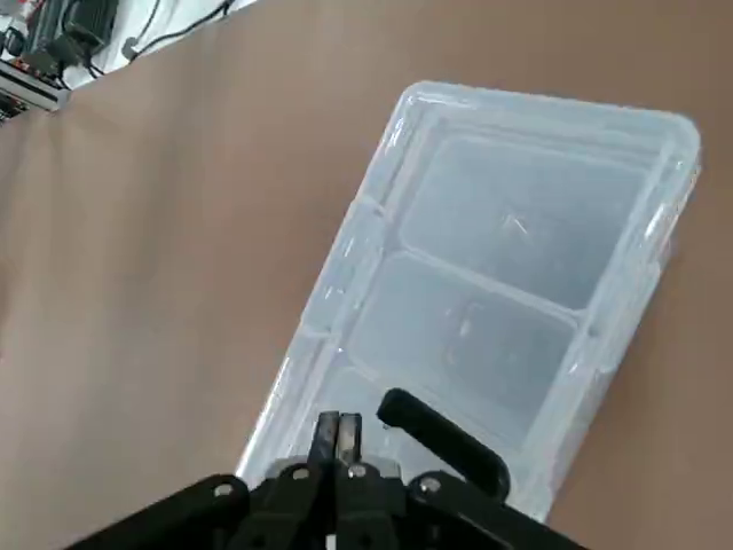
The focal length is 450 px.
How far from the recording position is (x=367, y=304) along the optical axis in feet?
0.82

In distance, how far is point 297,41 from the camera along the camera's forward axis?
431mm

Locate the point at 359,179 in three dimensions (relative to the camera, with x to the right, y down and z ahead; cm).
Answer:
(-0.7, -7.5, 34.2)

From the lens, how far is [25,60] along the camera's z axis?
81.7 centimetres

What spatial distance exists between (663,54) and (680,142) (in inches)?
5.79

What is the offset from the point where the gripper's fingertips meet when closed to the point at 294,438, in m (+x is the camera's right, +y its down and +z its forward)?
(-0.025, 0.019, 0.047)

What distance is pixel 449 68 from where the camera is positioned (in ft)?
1.04

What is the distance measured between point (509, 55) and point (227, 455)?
36.3cm

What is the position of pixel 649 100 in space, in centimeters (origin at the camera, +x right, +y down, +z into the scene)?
(15.0, -9.4, 23.3)

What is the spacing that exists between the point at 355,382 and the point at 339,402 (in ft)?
0.04

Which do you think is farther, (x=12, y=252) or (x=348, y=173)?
(x=12, y=252)

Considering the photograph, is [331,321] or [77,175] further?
[77,175]

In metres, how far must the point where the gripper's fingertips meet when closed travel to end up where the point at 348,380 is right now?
0.09

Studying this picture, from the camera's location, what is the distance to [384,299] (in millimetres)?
253

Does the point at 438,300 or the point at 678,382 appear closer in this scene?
the point at 678,382

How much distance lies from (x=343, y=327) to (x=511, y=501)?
0.10 meters

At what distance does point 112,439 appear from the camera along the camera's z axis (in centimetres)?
46.2

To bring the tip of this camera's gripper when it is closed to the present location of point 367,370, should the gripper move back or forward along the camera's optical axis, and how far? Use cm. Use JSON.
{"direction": "forward", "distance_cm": 8.8}

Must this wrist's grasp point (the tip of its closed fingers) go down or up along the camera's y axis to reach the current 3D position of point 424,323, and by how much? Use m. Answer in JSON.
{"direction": "up", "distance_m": 0.028}

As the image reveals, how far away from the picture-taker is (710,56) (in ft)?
0.73

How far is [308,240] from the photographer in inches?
14.12

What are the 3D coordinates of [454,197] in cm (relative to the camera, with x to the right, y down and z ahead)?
(4.7, -4.3, 24.1)

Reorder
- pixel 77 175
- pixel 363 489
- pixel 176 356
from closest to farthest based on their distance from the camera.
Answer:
pixel 363 489, pixel 176 356, pixel 77 175

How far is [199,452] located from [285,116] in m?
0.31

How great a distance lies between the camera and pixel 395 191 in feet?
0.65

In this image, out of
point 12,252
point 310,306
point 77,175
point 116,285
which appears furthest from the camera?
point 12,252

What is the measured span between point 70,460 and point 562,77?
61.2 centimetres
